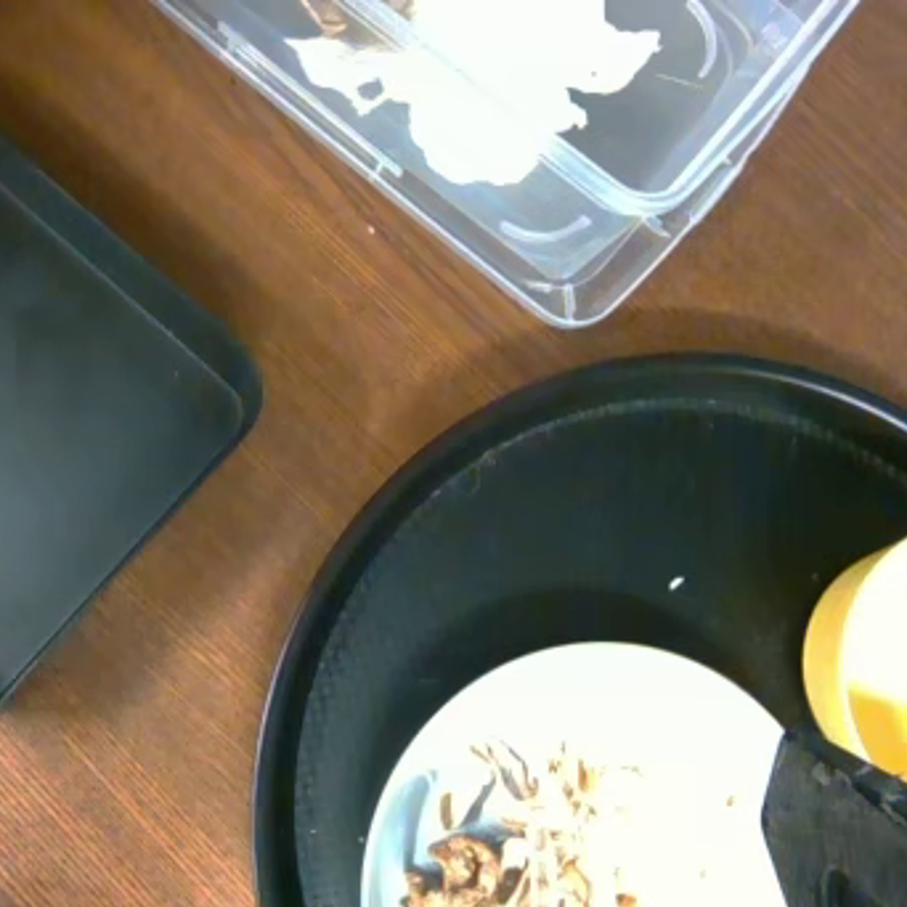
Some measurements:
range to the round black tray @ (648, 505) from gripper tips	30 cm
